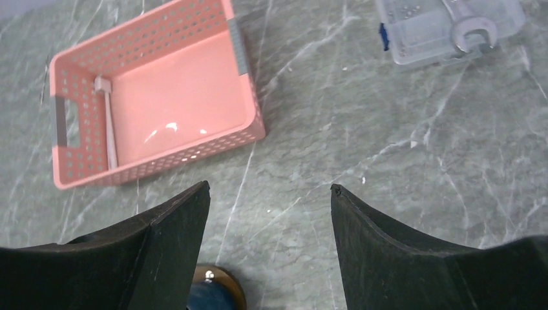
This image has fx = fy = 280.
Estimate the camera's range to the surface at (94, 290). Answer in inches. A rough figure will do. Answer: 2 inches
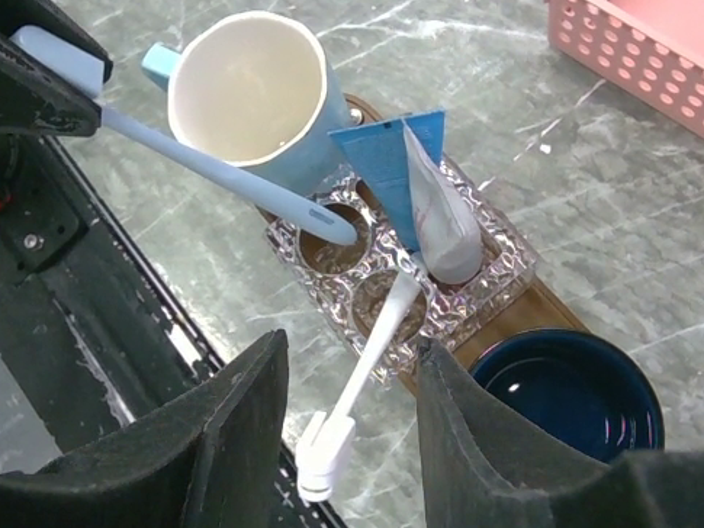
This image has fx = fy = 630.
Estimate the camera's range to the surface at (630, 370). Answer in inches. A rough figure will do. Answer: 11 inches
